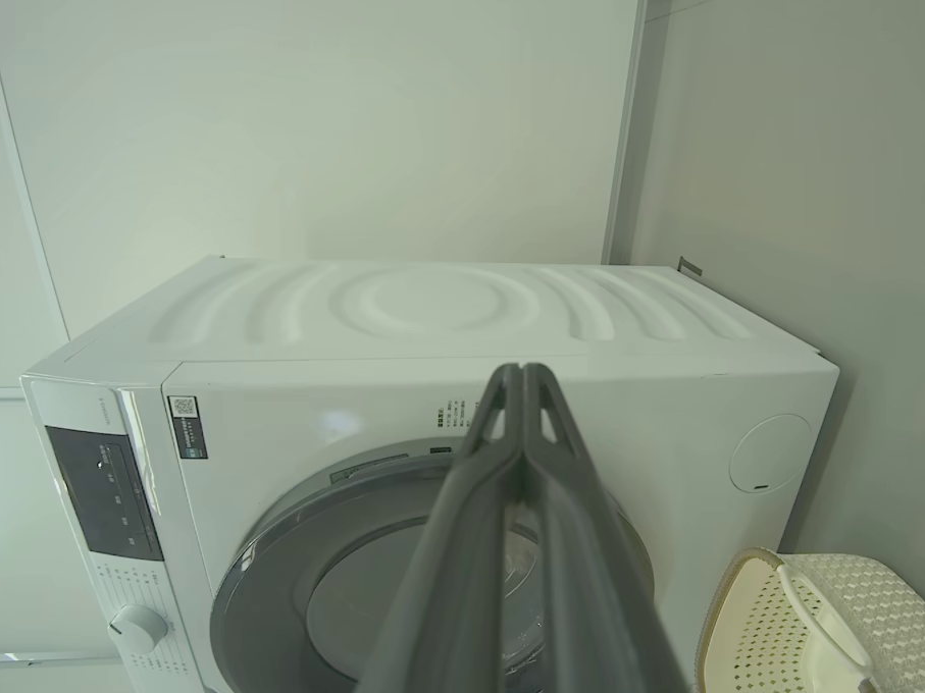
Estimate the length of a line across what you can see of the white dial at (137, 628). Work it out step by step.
Real size ≈ 5.6 cm
Endpoints: (117, 612), (156, 643)
Size in the image = √((156 − 117)² + (643 − 612)²) = 50 px
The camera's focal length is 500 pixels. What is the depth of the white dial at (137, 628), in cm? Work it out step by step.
Depth = focal length × real size / size in the image = 500 × 5.6 / 50 = 56.0 cm
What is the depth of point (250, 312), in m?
0.600
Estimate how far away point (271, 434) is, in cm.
47.0
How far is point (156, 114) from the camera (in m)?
0.888
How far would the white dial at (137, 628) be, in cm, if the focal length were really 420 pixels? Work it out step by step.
Depth = focal length × real size / size in the image = 420 × 5.6 / 50 = 47.0 cm
